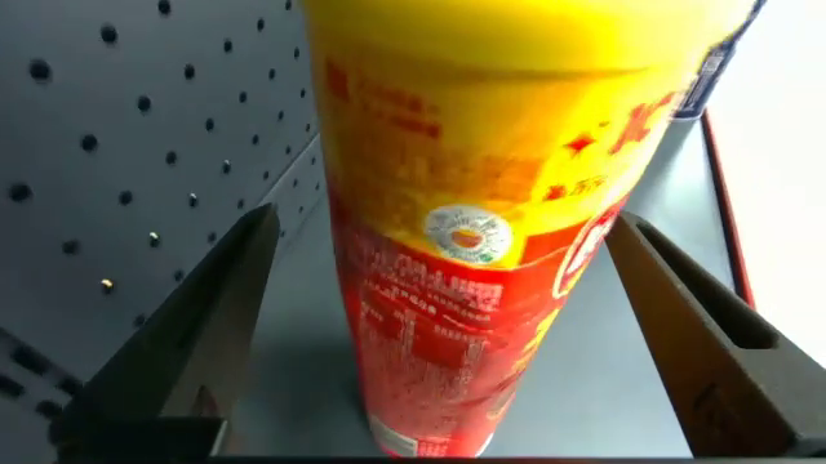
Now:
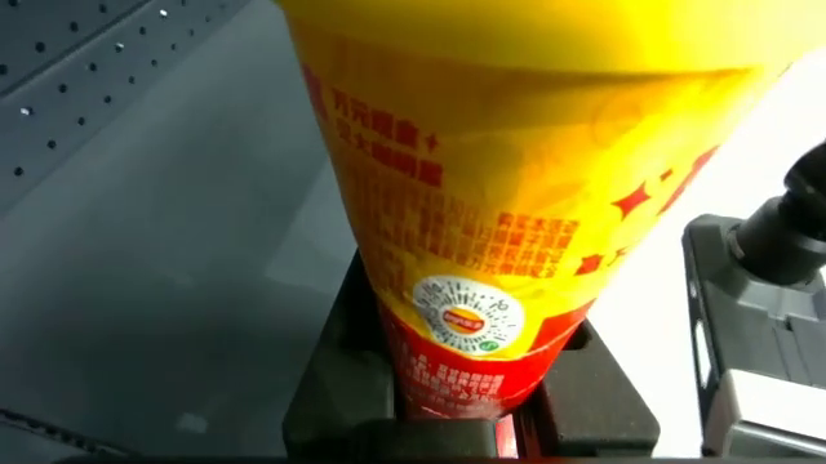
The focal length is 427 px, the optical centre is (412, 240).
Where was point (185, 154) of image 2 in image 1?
hidden
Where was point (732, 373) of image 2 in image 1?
out of view
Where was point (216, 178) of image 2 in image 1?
hidden
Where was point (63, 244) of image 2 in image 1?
[309, 335]
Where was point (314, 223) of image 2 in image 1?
hidden
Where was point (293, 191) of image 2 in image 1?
hidden
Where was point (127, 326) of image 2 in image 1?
hidden
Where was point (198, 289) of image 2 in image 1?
hidden
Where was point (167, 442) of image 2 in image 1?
out of view
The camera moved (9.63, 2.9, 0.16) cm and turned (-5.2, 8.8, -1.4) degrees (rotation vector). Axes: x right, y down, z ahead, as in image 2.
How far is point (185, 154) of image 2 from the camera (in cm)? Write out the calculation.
Same point in image 1: hidden, so can't triangulate
Depth by eye ≈ 29.0 cm
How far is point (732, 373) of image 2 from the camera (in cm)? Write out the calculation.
Same point in image 1: out of view, so can't triangulate
Depth by eye ≈ 40.9 cm
